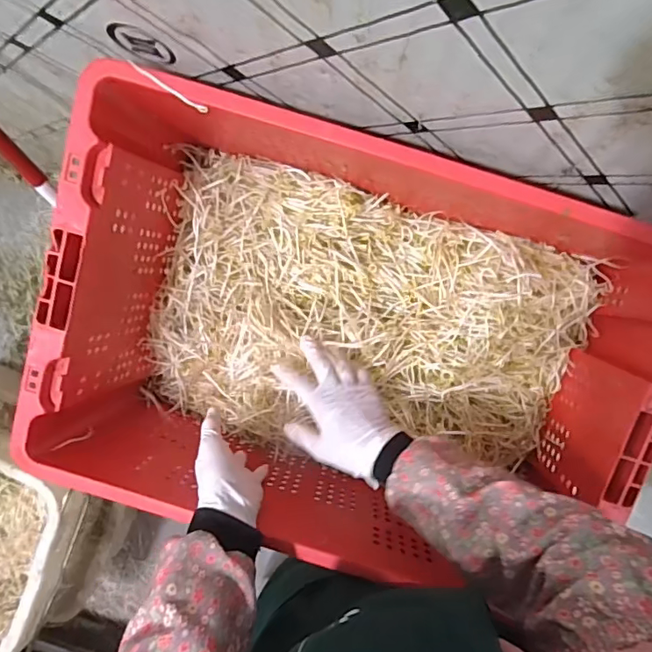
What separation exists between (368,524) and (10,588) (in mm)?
772

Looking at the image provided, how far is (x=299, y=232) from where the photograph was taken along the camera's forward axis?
61.4 cm

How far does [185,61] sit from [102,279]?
0.715ft

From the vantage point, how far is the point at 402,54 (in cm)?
34.9

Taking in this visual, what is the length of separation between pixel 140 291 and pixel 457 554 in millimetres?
452

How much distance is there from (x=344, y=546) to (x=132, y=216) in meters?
0.407

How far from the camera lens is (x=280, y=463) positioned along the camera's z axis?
25.76 inches

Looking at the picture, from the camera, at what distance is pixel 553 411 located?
61.2 centimetres

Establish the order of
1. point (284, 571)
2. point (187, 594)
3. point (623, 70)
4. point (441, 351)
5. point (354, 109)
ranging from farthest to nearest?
point (284, 571) → point (441, 351) → point (354, 109) → point (187, 594) → point (623, 70)

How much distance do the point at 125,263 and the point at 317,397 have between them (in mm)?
252

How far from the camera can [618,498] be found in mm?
459

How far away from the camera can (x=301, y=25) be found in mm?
354

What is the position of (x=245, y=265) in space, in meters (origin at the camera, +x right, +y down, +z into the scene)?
(-0.100, -0.071, 0.650)

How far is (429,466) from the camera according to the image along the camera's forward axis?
447mm

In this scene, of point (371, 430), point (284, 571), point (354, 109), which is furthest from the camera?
point (284, 571)

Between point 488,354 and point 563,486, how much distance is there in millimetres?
169

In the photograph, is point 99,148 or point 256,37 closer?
point 256,37

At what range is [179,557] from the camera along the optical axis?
40.3 cm

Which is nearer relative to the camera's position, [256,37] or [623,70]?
[623,70]

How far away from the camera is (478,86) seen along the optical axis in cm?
35.6

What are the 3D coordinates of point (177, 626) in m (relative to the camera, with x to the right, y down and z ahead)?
(-0.109, 0.224, 0.362)

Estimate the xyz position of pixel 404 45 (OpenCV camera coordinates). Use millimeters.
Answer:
(51, -176, 338)

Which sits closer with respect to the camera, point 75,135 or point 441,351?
point 75,135
